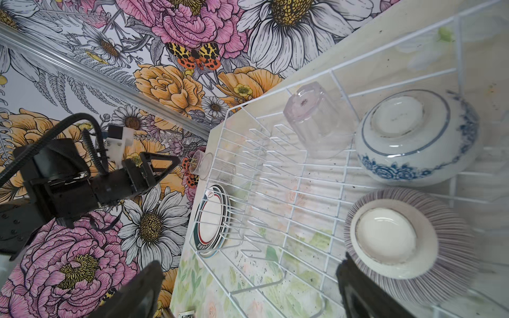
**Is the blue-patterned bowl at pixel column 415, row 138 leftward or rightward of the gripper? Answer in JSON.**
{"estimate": "right"}

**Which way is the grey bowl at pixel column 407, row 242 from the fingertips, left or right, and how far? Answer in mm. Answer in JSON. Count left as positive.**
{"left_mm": -139}

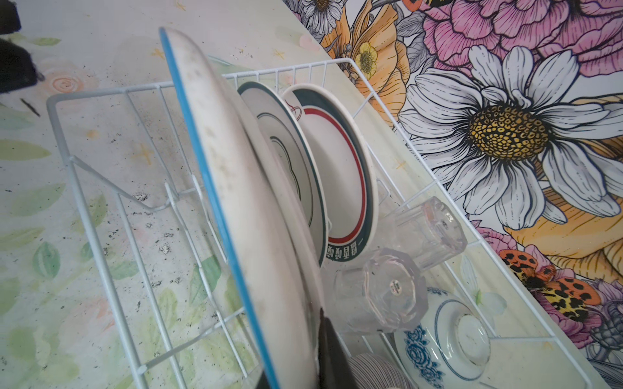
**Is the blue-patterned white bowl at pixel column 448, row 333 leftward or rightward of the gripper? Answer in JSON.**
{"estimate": "right"}

